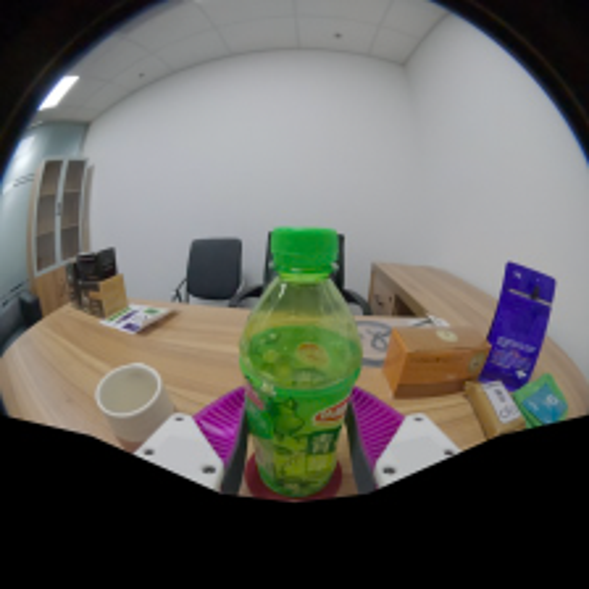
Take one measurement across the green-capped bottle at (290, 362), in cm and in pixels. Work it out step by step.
Actual size ≈ 5.1 cm
Edge pixels: (240, 362), (361, 362)
Size in the image = 361 - 240 = 121 px
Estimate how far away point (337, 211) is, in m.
1.474
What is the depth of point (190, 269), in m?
1.341
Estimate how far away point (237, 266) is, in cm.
133.1
